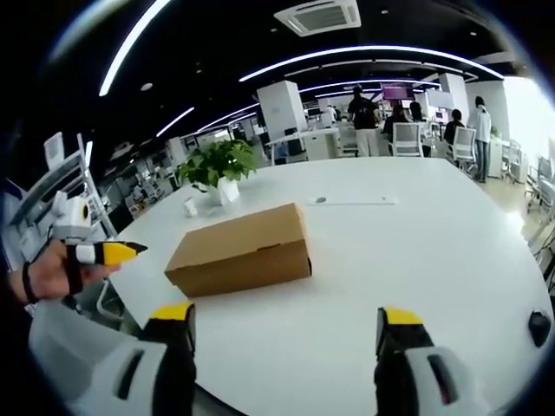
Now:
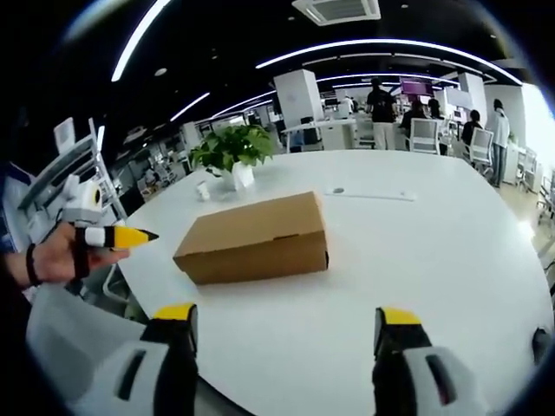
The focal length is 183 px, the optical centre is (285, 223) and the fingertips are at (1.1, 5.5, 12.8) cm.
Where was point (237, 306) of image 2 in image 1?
[227, 316]
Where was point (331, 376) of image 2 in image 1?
[323, 378]
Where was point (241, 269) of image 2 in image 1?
[229, 281]
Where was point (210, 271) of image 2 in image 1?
[200, 284]
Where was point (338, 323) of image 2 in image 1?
[326, 327]
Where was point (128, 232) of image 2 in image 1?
[118, 248]
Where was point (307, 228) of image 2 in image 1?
[289, 238]
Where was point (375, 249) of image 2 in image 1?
[358, 253]
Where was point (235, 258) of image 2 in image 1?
[223, 270]
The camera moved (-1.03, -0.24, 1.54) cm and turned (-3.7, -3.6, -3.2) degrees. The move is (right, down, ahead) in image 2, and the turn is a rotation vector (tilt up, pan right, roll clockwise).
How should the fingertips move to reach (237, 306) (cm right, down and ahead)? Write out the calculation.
In image 1: (227, 316)
Lens distortion: too large to triangulate
Estimated depth ≈ 29.6 cm
Right of the camera ≈ -8.7 cm
Down from the camera ≈ 14.9 cm
From the fingertips = (right, down, depth) − fingertips = (-8.7, 14.9, 29.6) − (1.1, 5.5, 12.8) = (-9.8, 9.4, 16.8) cm
Between the fingers? no
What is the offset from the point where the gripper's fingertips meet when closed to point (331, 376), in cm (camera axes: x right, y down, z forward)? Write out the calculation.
In image 1: (323, 378)
Lens distortion: too large to triangulate
Estimated depth ≈ 16.5 cm
Right of the camera ≈ 5.8 cm
Down from the camera ≈ 19.4 cm
From the fingertips = (right, down, depth) − fingertips = (5.8, 19.4, 16.5) − (1.1, 5.5, 12.8) = (4.7, 13.9, 3.7) cm
Between the fingers? no
